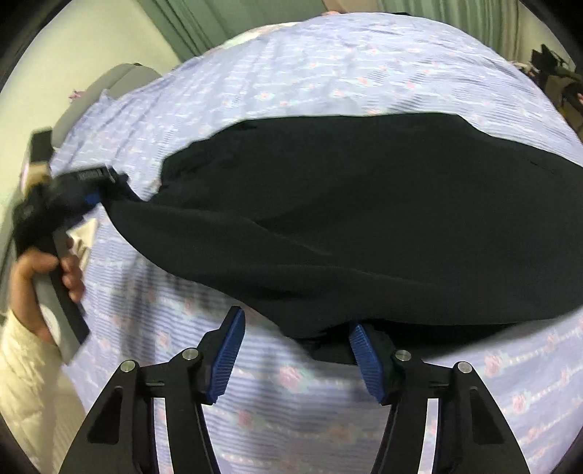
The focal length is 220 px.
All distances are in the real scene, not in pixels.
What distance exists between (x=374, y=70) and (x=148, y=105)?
894 mm

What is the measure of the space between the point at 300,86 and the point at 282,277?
33.4 cm

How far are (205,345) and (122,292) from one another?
0.30 m

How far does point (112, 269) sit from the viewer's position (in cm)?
30.4

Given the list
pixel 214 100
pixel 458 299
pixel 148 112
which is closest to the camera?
pixel 458 299

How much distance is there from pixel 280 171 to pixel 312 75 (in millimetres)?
260

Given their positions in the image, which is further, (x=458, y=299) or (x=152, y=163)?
(x=152, y=163)

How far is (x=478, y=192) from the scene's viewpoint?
153 millimetres

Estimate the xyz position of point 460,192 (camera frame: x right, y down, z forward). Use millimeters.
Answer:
(150, -52, 159)

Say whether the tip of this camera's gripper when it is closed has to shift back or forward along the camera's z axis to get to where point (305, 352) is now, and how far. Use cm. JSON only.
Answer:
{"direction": "forward", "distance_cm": 4.0}

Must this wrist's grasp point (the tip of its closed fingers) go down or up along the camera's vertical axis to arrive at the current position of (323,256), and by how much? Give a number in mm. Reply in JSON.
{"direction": "up", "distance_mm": 32}

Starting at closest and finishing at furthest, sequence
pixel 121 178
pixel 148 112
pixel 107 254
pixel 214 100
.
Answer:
pixel 121 178 → pixel 107 254 → pixel 214 100 → pixel 148 112

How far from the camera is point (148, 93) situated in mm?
693

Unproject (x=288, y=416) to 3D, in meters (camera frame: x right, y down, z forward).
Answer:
(-0.006, 0.139, 0.150)

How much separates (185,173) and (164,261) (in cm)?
15.5

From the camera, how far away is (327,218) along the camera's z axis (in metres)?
0.18

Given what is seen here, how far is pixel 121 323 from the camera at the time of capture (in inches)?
9.95

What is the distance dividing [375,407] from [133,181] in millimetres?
553

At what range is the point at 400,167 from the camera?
7.09 inches

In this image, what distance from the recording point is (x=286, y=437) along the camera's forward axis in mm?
142

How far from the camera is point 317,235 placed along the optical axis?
0.589 ft

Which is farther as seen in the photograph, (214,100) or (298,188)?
(214,100)

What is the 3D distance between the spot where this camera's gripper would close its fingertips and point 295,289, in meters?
0.01

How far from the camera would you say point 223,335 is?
9.1 cm

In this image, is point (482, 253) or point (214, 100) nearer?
point (482, 253)

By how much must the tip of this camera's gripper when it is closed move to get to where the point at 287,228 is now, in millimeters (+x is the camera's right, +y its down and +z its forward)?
(-8, -55, 59)

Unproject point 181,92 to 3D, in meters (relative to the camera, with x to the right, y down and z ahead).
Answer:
(-0.388, -0.540, 0.554)
